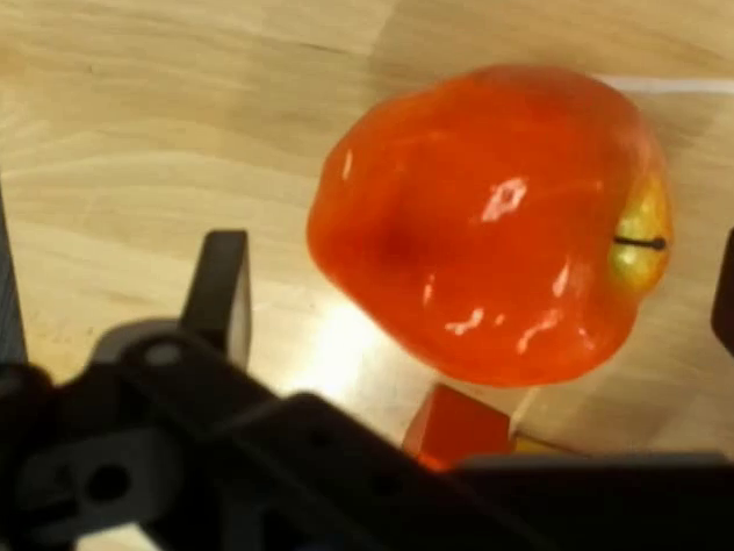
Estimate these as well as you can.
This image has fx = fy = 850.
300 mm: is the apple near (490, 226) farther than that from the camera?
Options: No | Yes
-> No
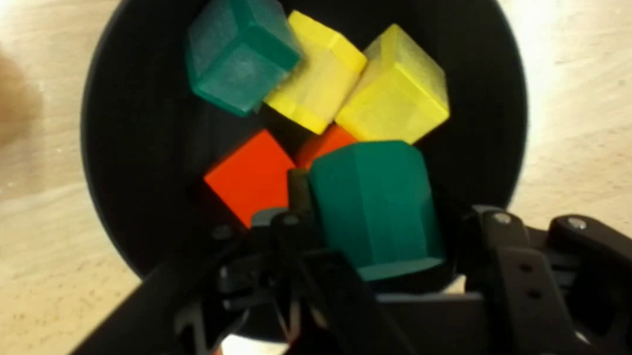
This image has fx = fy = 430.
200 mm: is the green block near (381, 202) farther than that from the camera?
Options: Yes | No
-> No
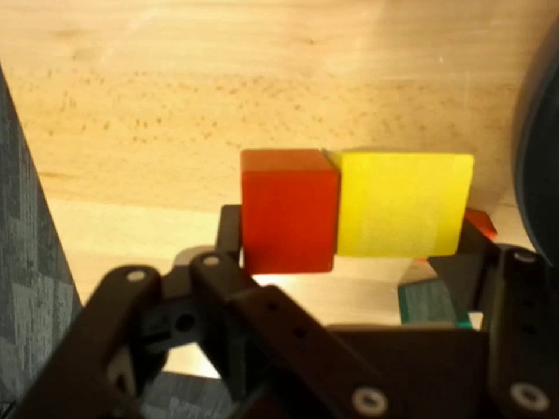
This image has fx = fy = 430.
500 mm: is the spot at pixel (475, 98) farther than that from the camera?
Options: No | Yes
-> No
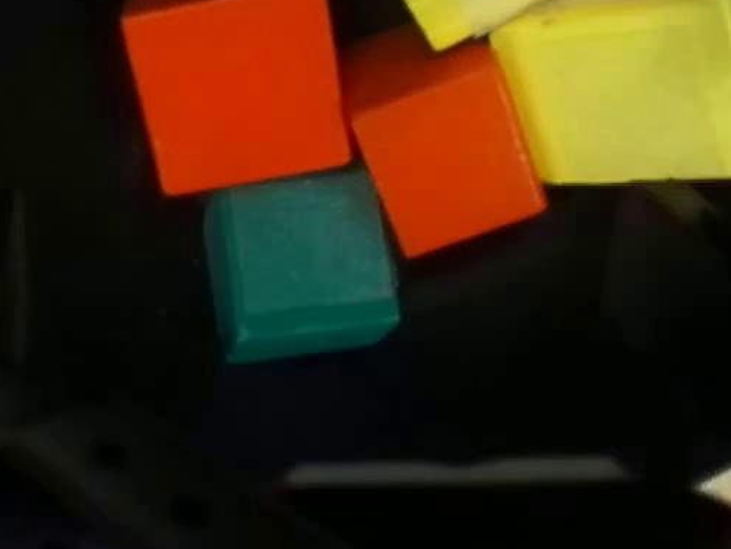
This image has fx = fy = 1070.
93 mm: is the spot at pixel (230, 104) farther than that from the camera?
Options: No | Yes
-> Yes
